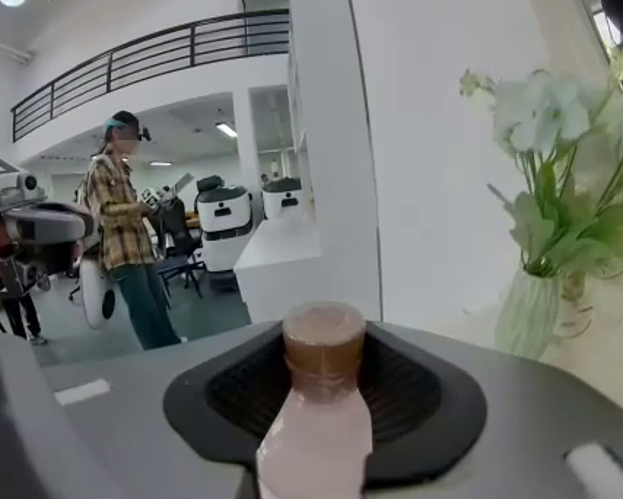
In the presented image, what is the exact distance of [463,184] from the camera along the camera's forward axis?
375mm

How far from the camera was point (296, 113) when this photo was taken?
1302 millimetres

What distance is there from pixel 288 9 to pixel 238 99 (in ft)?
5.958

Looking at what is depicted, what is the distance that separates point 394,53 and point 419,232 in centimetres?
54.2

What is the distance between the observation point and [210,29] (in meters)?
2.307

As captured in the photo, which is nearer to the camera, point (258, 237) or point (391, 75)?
point (391, 75)

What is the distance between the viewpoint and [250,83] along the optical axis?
8.261 feet

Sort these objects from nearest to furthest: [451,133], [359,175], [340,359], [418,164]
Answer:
[340,359] → [451,133] → [418,164] → [359,175]

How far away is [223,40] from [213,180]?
2.414 meters

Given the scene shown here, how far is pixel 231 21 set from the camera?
7.480ft

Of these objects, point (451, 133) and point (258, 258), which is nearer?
point (451, 133)

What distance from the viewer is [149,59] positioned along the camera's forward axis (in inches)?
93.79

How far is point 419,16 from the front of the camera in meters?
0.299

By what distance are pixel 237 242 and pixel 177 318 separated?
0.998 metres

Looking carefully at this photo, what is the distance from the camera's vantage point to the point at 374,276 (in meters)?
0.990

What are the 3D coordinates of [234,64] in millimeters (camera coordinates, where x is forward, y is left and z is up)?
(2422, 1193, 2608)

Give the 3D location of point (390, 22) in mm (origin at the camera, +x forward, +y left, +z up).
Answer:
(407, -224, 653)

